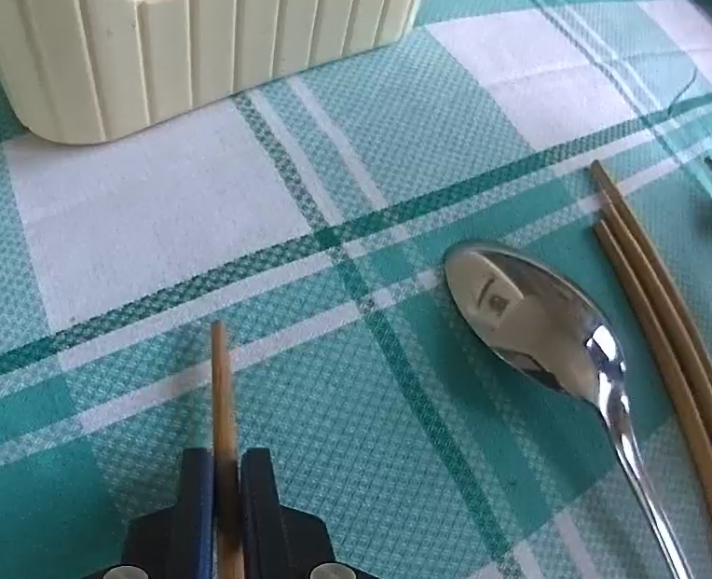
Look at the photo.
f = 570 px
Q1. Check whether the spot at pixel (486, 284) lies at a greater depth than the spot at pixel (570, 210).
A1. No.

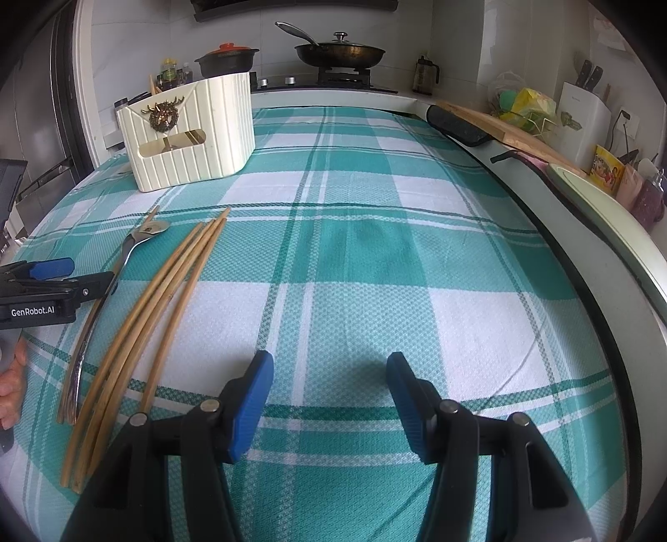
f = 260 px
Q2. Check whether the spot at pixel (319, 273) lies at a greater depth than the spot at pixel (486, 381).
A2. Yes.

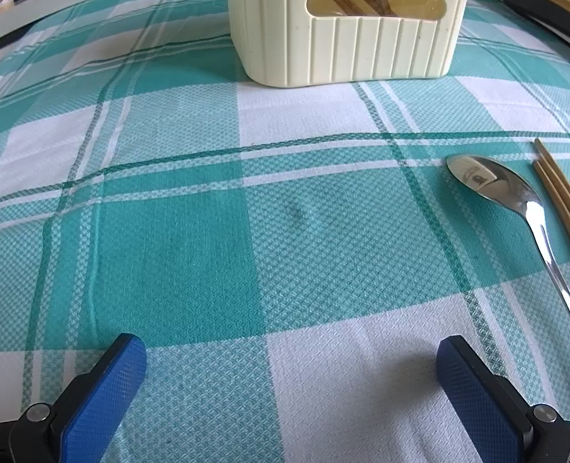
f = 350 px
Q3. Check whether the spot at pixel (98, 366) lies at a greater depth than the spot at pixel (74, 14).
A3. No.

